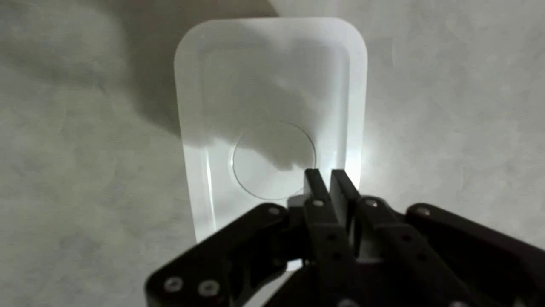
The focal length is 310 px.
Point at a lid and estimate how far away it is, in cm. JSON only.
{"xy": [238, 94], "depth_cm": 17.5}
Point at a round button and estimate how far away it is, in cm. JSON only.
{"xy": [263, 170], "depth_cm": 18.9}
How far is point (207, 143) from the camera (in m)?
0.182
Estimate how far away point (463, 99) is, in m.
0.358
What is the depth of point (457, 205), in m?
0.409
